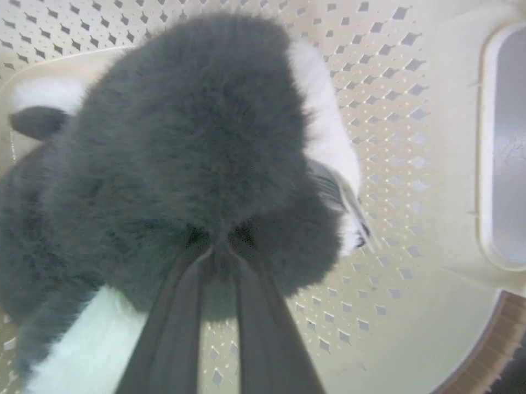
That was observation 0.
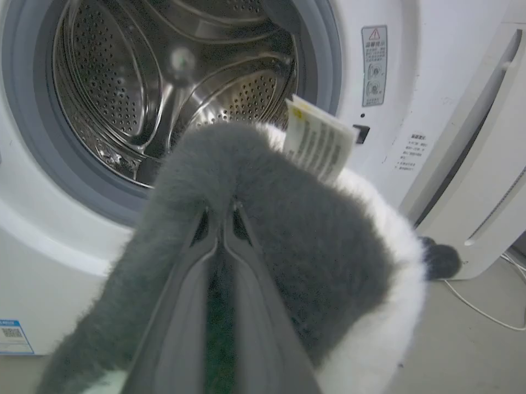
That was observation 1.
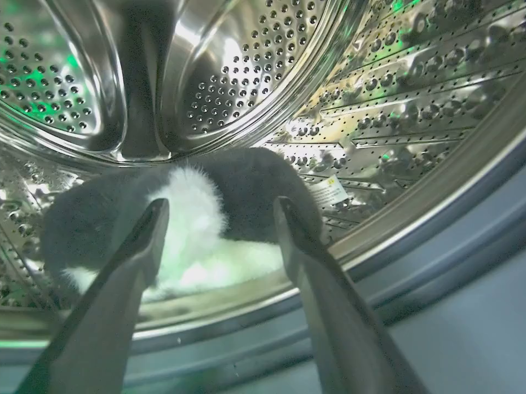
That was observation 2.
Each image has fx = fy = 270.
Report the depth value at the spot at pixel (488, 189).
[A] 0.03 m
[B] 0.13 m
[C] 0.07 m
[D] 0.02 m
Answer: B
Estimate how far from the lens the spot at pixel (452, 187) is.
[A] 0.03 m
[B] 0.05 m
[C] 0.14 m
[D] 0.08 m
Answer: C
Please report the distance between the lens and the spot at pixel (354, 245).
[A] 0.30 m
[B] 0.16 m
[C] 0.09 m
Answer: B
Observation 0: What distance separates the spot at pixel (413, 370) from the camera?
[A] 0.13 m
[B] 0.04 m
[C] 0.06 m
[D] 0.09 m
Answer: A
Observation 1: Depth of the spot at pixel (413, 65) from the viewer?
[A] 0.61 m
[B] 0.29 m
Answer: B
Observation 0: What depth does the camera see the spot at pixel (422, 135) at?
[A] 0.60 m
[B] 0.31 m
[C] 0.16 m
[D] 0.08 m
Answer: C
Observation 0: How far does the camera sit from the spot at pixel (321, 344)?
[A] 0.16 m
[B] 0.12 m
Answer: A
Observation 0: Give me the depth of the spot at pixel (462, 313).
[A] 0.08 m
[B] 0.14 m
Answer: B
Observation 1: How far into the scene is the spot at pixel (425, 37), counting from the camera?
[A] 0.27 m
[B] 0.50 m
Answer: A
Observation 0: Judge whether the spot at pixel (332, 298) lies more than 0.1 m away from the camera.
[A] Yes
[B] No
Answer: A
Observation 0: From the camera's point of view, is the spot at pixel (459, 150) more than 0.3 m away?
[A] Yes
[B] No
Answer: B
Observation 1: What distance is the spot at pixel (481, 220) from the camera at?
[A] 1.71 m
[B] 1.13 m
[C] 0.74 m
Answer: C
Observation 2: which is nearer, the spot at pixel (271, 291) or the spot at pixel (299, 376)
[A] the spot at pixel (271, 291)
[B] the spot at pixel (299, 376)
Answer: B
